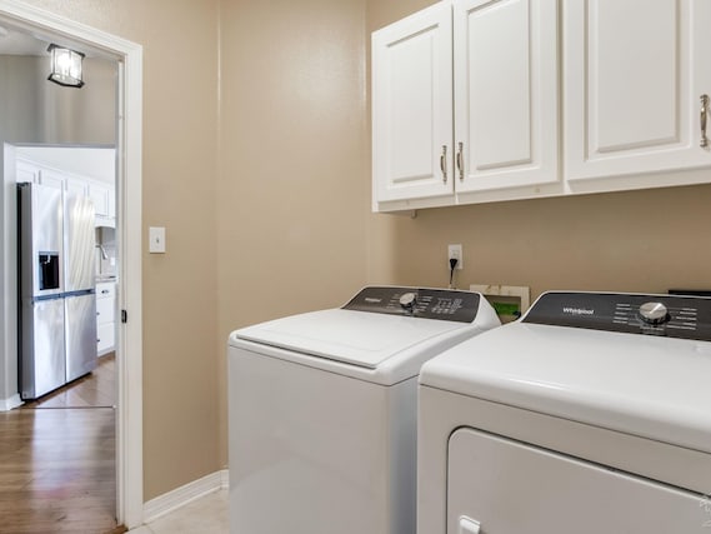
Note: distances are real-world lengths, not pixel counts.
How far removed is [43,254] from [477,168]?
3737mm

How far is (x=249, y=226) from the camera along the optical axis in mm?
2168

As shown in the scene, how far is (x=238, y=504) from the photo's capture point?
1.39 m

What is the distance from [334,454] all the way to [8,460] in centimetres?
258

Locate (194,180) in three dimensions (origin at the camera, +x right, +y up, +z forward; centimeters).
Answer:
(-78, 42, 209)

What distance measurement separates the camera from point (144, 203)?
75.0 inches

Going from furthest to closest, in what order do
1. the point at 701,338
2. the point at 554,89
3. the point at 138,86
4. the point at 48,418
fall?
the point at 48,418
the point at 138,86
the point at 554,89
the point at 701,338

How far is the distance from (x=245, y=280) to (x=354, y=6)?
1467 mm

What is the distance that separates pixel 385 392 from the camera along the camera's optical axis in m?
0.96

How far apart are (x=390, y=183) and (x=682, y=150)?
0.91 meters

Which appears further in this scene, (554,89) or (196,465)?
(196,465)

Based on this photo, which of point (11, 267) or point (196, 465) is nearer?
point (196, 465)

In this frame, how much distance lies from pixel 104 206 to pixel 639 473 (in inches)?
224

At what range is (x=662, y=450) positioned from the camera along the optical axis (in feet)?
1.98

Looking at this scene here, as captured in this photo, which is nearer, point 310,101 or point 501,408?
point 501,408

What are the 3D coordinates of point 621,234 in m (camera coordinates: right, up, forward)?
(0.88, 0.11, 1.38)

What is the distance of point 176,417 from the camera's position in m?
2.03

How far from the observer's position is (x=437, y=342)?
1.13 metres

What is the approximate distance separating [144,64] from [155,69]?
50mm

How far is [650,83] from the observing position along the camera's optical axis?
1.04 metres

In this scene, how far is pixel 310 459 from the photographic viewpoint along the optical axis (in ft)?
3.67

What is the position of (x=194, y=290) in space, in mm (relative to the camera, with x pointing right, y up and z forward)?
(-782, -115, 2099)

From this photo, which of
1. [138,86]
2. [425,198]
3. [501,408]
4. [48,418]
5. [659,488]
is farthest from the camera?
[48,418]
